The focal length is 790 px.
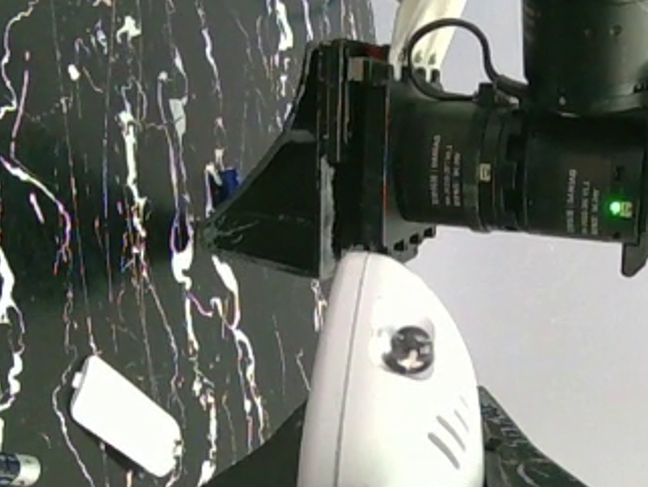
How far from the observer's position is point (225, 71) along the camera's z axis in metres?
0.466

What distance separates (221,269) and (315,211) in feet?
0.327

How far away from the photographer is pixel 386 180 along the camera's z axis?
13.12 inches

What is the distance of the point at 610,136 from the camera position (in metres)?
0.301

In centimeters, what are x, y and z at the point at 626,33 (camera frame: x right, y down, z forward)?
(10.6, -7.4, 27.0)

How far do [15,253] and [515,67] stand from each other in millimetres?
649

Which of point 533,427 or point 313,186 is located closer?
point 313,186

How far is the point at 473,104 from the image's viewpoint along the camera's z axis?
33.4cm

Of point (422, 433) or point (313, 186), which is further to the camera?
point (313, 186)

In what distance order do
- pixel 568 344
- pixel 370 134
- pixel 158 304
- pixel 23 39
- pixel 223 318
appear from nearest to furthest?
pixel 23 39
pixel 370 134
pixel 158 304
pixel 223 318
pixel 568 344

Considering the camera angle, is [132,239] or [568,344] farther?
[568,344]

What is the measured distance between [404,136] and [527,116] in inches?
2.06

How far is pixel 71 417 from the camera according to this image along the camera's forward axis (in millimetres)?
296

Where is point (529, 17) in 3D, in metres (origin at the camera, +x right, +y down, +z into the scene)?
(0.075, -0.082, 0.286)

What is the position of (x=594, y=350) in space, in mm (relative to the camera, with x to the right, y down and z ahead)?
(283, 111, 794)

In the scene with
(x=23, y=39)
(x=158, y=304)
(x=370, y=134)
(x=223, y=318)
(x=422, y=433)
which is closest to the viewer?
(x=422, y=433)

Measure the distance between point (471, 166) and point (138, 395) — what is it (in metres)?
0.167

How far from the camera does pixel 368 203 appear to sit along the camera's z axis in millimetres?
338

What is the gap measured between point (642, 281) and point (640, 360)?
0.268 ft

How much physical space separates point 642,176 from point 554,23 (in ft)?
0.231

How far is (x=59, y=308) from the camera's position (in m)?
0.301

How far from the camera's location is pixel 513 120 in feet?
1.049

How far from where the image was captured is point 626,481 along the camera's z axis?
0.782 metres
